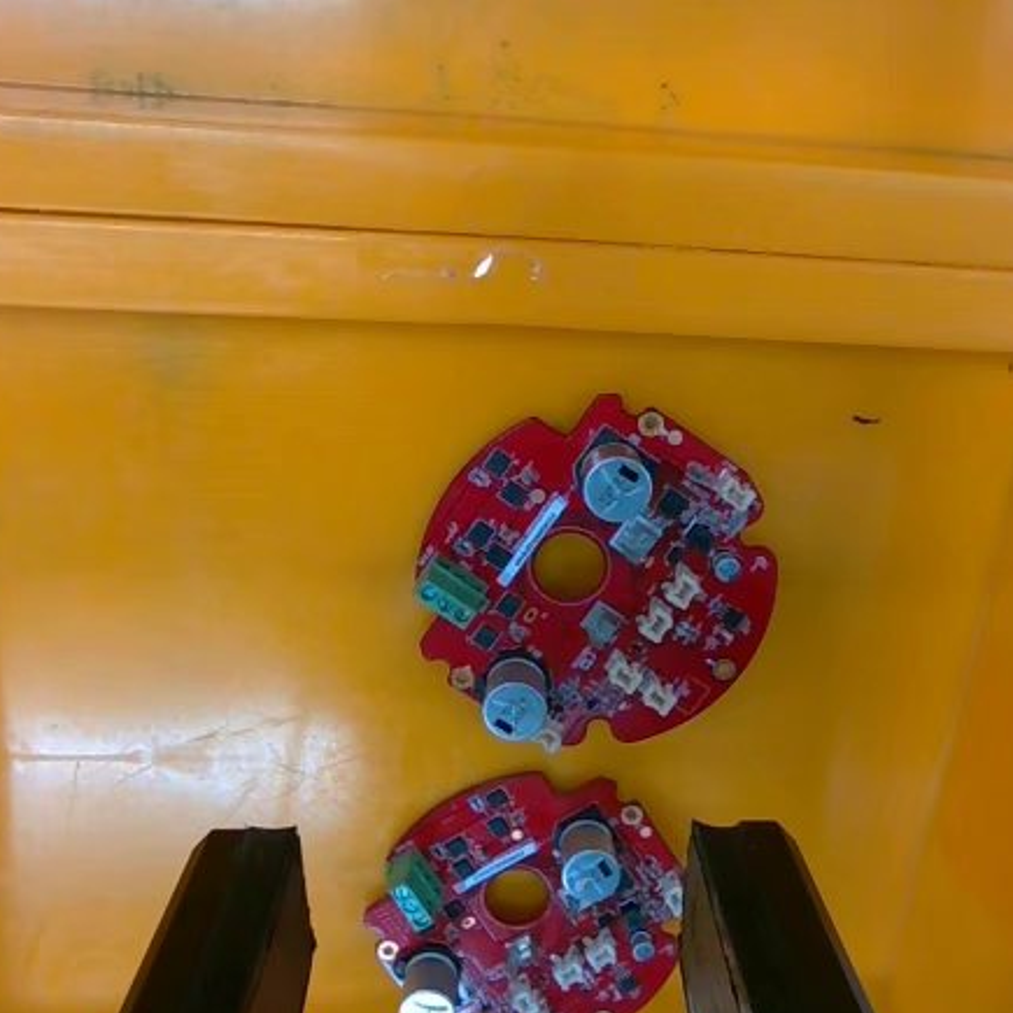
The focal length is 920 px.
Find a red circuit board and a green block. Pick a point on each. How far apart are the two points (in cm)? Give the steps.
Red circuit board: at (459, 841), depth: about 26.4 cm
Green block: at (452, 592), depth: about 22.6 cm
Offset across the image: about 8.0 cm
Depth offset = 26.4 - 22.6 = 3.8 cm
Total distance = sqrt(offset across the image^2 + depth offset^2) = sqrt(8.0^2 + 3.8^2) = 8.9 cm
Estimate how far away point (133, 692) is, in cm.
24.6
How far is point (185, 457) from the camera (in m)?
0.226
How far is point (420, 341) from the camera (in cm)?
22.2
